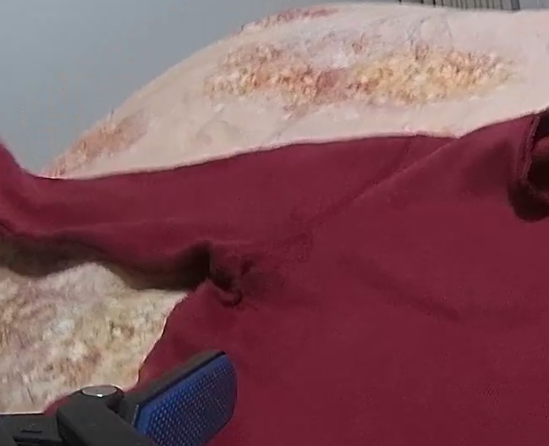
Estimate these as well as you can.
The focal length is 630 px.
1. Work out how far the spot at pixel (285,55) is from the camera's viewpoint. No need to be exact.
25 inches
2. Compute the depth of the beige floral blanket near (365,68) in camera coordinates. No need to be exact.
22 inches
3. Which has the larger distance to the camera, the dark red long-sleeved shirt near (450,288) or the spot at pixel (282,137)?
the spot at pixel (282,137)
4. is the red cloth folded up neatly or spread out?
It's spread out, with some wrinkles.
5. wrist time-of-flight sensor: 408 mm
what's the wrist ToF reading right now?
408 mm
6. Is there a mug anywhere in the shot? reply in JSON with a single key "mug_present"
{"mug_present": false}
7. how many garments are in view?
There is one garment in view.
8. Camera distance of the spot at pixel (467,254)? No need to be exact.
12 inches
